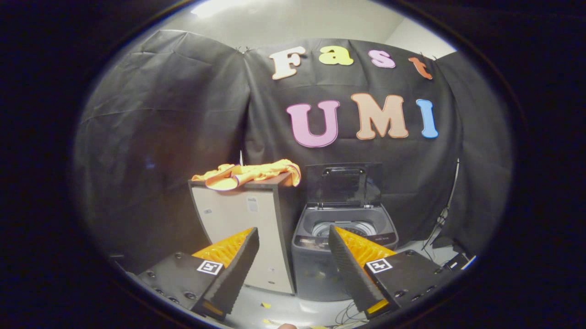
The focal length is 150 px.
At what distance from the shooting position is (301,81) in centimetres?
74.5

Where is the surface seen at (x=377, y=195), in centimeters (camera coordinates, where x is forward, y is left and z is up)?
(59.7, -36.6, -12.8)

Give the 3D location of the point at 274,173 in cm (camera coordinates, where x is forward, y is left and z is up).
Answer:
(46.7, 7.0, -1.0)

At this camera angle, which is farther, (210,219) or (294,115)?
(294,115)

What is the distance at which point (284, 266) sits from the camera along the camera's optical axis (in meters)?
0.461

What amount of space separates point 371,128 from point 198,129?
88.2 centimetres

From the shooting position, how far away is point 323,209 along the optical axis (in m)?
0.658

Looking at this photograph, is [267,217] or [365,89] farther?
[365,89]

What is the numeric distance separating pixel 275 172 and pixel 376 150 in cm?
58.7

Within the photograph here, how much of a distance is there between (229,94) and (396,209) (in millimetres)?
1338

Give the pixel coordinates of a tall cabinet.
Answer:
(242,228)

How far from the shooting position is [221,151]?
2.438 feet

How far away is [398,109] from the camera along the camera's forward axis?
637mm

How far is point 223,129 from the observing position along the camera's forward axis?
737 mm

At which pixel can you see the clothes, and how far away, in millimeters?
(249,173), 413 millimeters

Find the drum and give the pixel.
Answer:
(343, 223)

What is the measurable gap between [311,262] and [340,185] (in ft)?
1.252

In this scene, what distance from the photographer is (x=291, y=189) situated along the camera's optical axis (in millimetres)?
510

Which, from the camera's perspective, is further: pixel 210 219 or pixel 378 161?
pixel 378 161

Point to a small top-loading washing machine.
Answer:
(317, 268)

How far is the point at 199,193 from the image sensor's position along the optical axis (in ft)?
1.461
